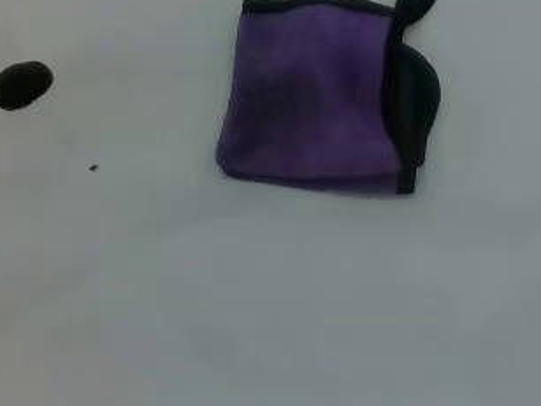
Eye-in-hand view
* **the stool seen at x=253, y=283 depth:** no stool visible
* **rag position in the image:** x=322, y=94
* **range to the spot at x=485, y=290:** 20.5 inches
